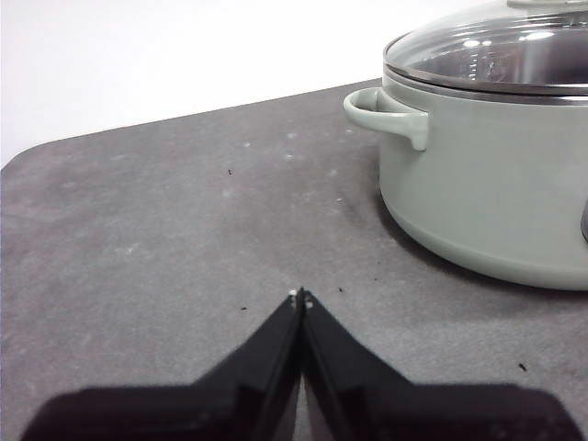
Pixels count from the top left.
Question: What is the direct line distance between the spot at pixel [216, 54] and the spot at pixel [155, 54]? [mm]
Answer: 96 mm

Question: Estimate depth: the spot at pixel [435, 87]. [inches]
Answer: 9.7 in

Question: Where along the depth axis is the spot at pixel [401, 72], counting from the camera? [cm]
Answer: 27.1 cm

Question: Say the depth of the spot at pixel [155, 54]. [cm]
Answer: 67.3 cm

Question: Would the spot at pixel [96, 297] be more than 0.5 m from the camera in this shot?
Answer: No

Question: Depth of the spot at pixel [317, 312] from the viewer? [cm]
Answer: 11.3 cm

